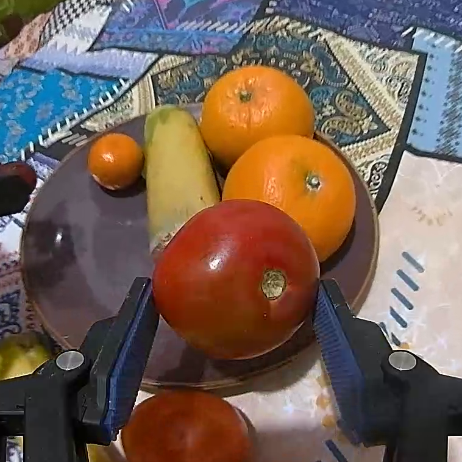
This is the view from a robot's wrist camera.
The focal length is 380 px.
Input: Which is the more distant of the tomato seen at <234, 281> and the small orange seen at <255, 102>? Use a full sentence.
Output: Between the tomato seen at <234, 281> and the small orange seen at <255, 102>, the one lying at greater depth is the small orange.
Input: Determine the physical width of the tomato seen at <234, 281>. Measure in centimeters. Use a full sentence.
Output: The physical width of the tomato seen at <234, 281> comes out to 4.4 centimetres.
Input: Estimate the true distance between the tomato seen at <234, 281> and the plate seen at <85, 234>. Measure in centimeters. Use a full sentence.
Output: A string stretched from the tomato seen at <234, 281> to the plate seen at <85, 234> would measure 14.0 centimetres.
Input: Can you tell how far the plate seen at <85, 234> is from the camera? Measure in centimeters. Use a full sentence.
Output: The distance from the camera to the plate seen at <85, 234> is 20.7 centimetres.
